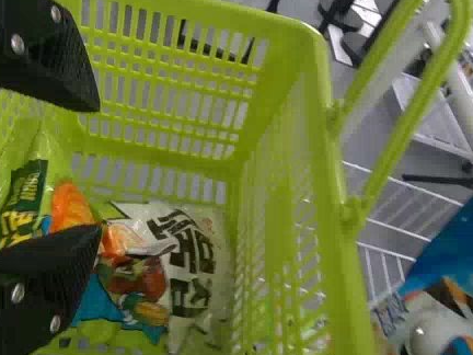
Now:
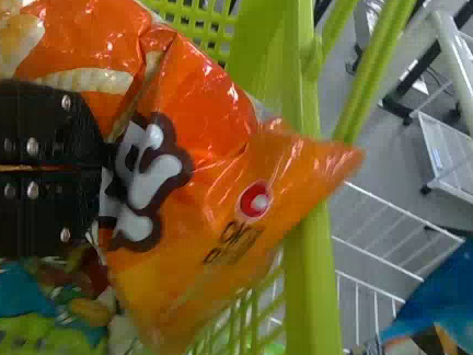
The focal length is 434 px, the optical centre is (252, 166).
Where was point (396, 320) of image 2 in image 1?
[409, 277]
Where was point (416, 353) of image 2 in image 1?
[431, 302]
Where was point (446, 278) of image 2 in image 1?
[448, 239]
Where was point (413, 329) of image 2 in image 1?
[425, 283]
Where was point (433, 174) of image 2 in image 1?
hidden
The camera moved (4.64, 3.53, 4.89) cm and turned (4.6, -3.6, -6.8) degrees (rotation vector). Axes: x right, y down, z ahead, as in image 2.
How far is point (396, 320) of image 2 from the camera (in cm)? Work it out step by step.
Same point in image 1: (409, 277)
Lens distortion: small
Corrected for the turn = (409, 277) rotated by (-4.6, 3.6, 6.8) degrees = (428, 339)
Disparity in x = 428 − 396 = 32 px
Pixels from centre = 428 − 252 = 176 px
Depth = (focal length × move right − pixels from centre × move ahead) / disparity = (434 × 4.64 − 176 × 4.89) / 32 = (2013.76 − 860.64) / 32 = 1153.12 / 32 = 36.0 cm
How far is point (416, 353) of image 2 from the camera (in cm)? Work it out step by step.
Same point in image 1: (431, 302)
Lens distortion: small
Corrected for the turn = (431, 302) rotated by (-4.6, 3.6, 6.8) degrees = (449, 369)
Disparity in x = 449 − 416 = 33 px
Pixels from centre = 449 − 252 = 197 px
Depth = (focal length × move right − pixels from centre × move ahead) / disparity = (434 × 4.64 − 197 × 4.89) / 33 = (2013.76 − 963.33) / 33 = 1050.43 / 33 = 31.8 cm
